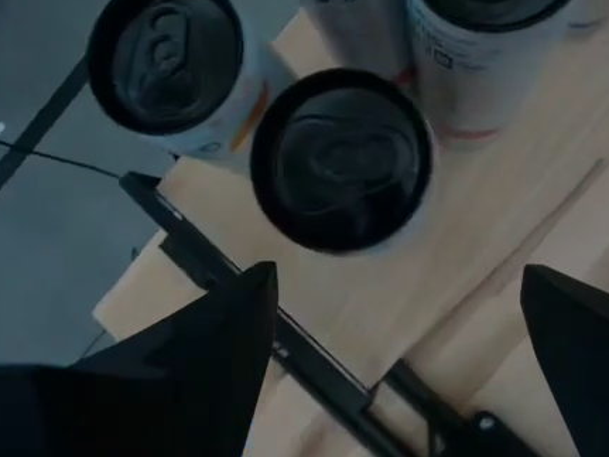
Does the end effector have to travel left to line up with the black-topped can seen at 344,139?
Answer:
Yes
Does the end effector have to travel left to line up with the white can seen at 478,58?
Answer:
No
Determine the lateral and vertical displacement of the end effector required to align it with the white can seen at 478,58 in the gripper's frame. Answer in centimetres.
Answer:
Right by 2.4 centimetres / up by 5.1 centimetres
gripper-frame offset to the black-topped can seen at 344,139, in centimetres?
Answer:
Left by 1.8 centimetres / up by 2.9 centimetres / forward by 3.6 centimetres
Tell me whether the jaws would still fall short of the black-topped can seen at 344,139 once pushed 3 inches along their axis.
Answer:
No
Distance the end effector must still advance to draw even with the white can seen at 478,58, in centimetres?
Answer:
Approx. 5.5 centimetres
